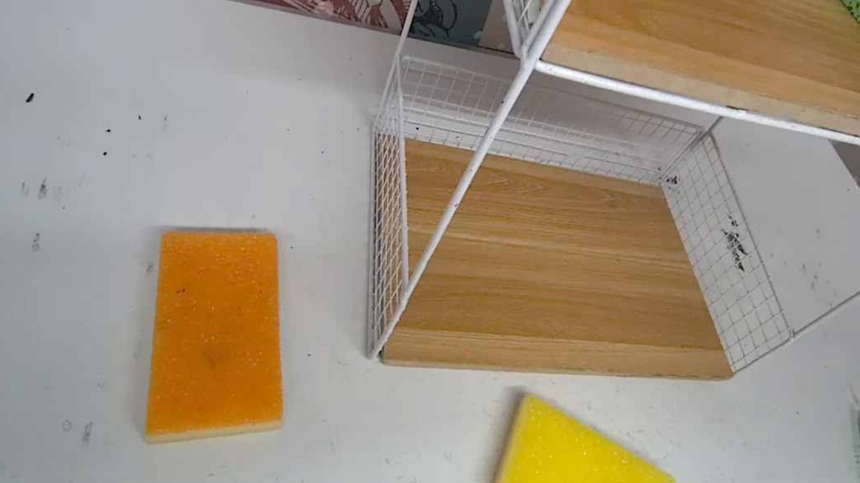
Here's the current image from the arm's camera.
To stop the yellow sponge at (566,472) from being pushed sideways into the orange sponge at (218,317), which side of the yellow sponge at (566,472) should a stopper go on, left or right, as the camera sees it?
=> left
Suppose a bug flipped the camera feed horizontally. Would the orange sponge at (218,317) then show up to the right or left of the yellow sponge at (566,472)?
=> right
